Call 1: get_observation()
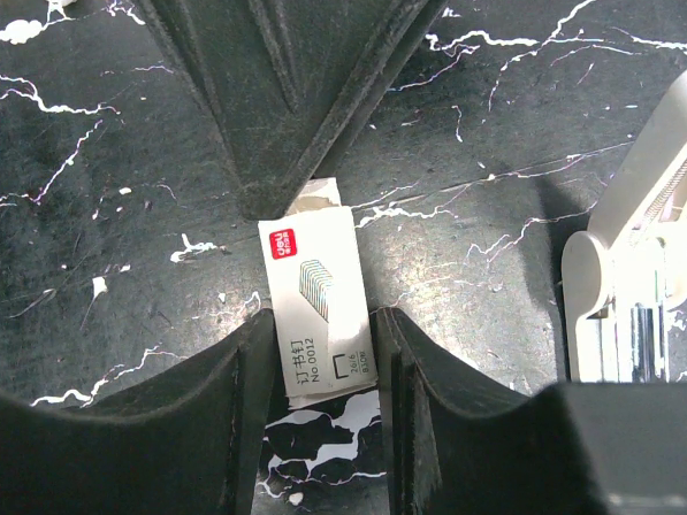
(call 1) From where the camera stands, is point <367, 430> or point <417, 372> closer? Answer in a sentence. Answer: The nearer to the camera, of point <367, 430> and point <417, 372>, is point <417, 372>.
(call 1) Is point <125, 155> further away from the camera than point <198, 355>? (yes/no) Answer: yes
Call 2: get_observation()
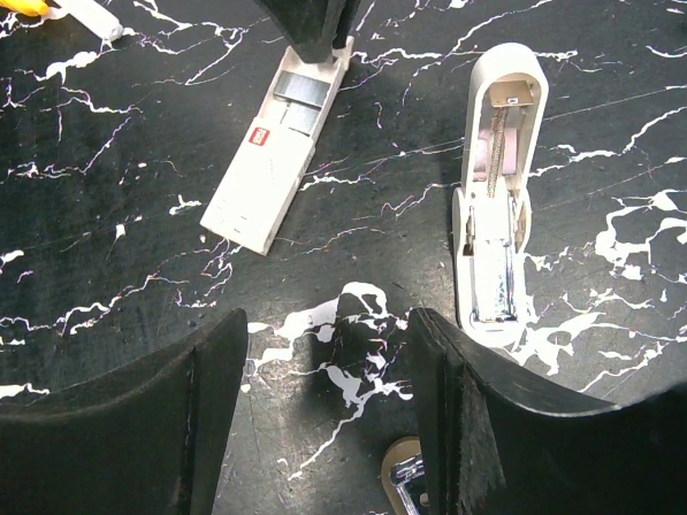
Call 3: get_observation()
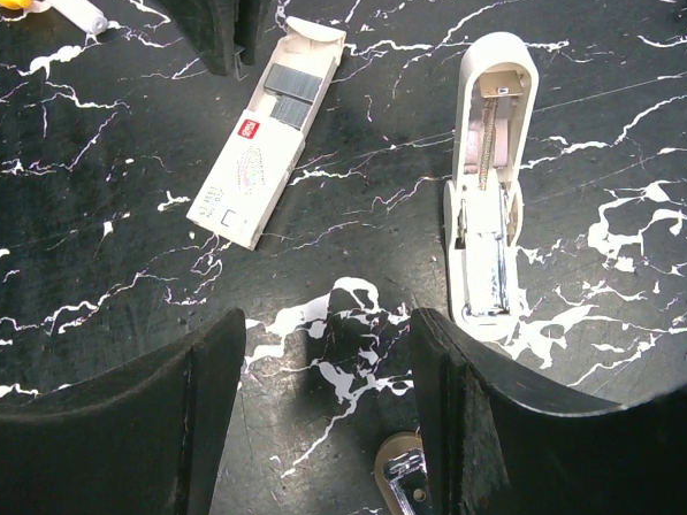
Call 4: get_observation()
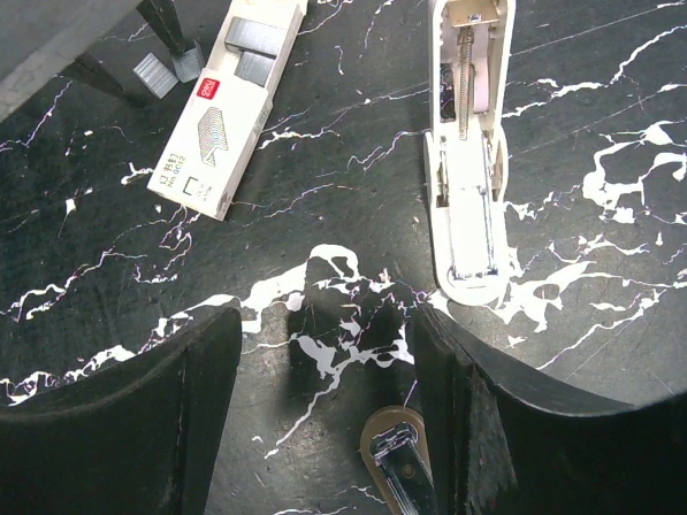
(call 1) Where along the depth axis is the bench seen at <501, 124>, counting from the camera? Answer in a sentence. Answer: Looking through the camera, the bench seen at <501, 124> is about 15.8 cm away.
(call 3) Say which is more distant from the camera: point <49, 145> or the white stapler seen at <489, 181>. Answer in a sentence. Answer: Comparing how far point <49, 145> and the white stapler seen at <489, 181> are from the camera, the farther is point <49, 145>.
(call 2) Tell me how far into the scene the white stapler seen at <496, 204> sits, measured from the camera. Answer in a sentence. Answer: The distance between the camera and the white stapler seen at <496, 204> comes out to 17.9 cm.
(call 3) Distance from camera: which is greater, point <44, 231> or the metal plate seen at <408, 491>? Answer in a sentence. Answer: Between point <44, 231> and the metal plate seen at <408, 491>, the object deeper in the scene is point <44, 231>.
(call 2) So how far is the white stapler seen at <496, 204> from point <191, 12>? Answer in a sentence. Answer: A straight line from the white stapler seen at <496, 204> to point <191, 12> would be 18.4 cm long.
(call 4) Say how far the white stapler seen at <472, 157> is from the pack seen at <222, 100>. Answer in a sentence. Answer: A string stretched from the white stapler seen at <472, 157> to the pack seen at <222, 100> would measure 9.8 cm.
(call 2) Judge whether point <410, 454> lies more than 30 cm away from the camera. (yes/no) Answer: no
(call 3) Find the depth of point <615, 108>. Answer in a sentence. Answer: The camera depth at point <615, 108> is 19.6 cm.
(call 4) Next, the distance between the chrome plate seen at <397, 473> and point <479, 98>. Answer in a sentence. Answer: Measured point to point, the chrome plate seen at <397, 473> and point <479, 98> are 13.5 cm apart.
